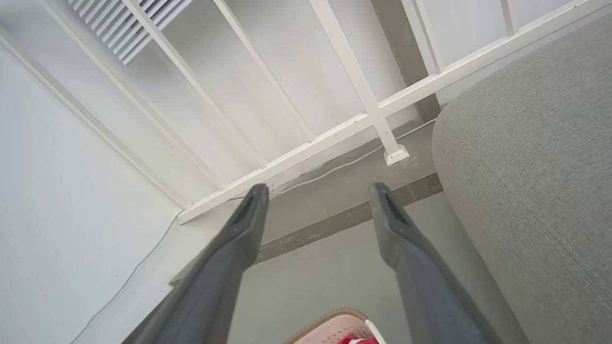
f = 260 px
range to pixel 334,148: 41.5 in
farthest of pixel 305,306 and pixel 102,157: Pixel 102,157
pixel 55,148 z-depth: 31.4 in
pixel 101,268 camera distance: 35.6 in
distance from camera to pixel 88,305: 35.2 in
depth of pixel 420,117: 36.5 in
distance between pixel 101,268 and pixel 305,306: 30.3 in
